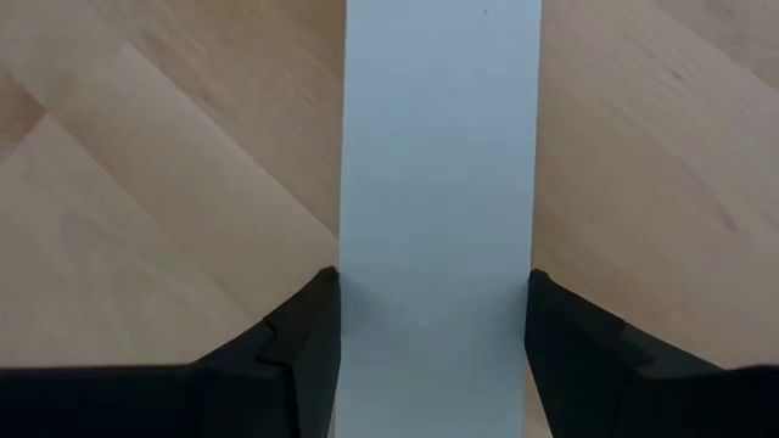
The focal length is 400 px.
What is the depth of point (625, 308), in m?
0.131
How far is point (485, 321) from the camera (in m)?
0.100
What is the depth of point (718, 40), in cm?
13.3
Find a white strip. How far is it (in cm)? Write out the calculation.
Pixel: (442, 54)
Opposite edges: (341, 215), (530, 221)
Size in the image = √((530 − 341)² + (221 − 215)²) = 189 px
True size ≈ 4.8 cm
Depth = focal length × true size / size in the image = 400 × 4.8 / 189 = 10.2 cm
